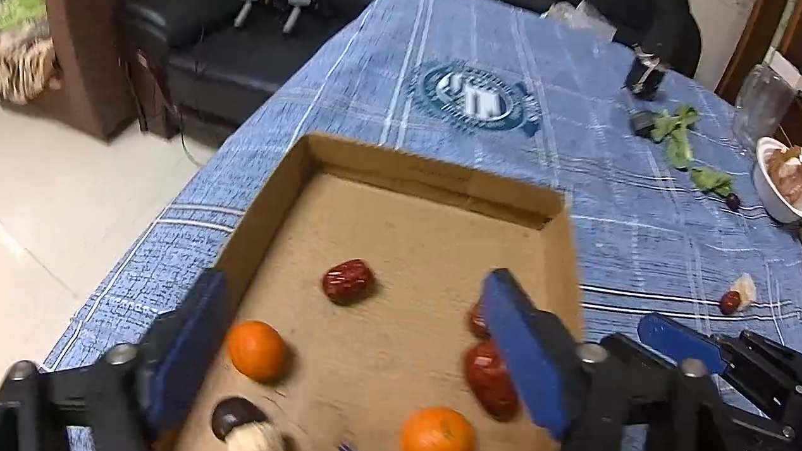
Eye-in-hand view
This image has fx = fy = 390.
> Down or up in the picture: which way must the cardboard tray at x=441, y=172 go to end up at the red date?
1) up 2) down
2) down
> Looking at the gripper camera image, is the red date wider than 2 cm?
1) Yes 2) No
1) Yes
